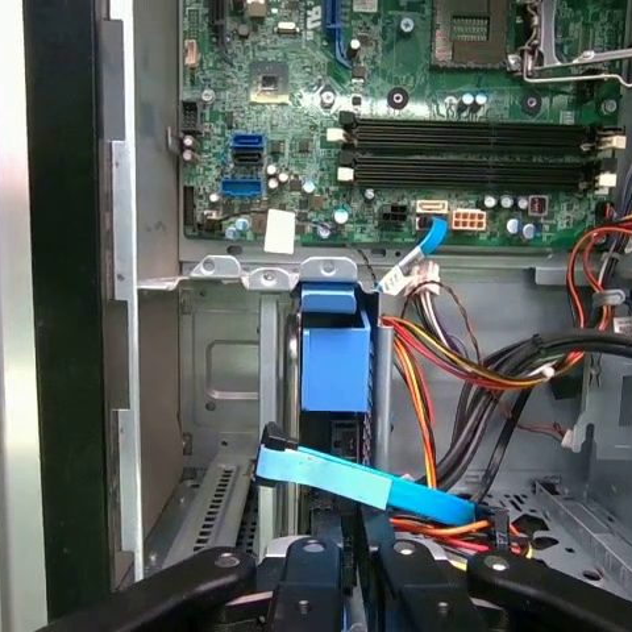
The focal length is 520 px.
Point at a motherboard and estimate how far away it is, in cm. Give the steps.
Position in the image: (371, 119)
Edges: (181, 118), (615, 125)
Size in the image = √((615 - 181)² + (125 - 118)²) = 434 px
Real size ≈ 24.8 cm
Distance = focal length · real size / size in the image = 520 · 24.8 / 434 = 29.7 cm
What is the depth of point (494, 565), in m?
0.105
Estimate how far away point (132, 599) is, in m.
0.092
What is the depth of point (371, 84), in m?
0.297
